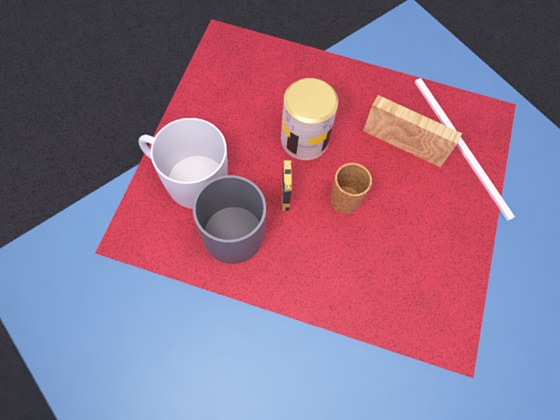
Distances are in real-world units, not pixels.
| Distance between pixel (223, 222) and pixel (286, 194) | 10.2 cm |
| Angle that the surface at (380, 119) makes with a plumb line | 0 deg |
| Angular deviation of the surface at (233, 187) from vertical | 1 deg |
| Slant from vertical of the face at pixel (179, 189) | 2 deg |
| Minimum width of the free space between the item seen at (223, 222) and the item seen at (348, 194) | 10.3 cm |
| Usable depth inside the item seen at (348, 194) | 6.4 cm |
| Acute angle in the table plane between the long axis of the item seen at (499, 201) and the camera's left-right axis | 66 deg |
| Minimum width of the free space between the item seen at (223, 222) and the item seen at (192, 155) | 0.6 cm |
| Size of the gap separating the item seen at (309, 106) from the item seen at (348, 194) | 5.3 cm |
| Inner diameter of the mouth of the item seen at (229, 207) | 8.4 cm |
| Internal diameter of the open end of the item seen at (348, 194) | 4.5 cm |
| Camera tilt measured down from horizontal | 67 deg |
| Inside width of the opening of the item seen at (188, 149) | 9.4 cm |
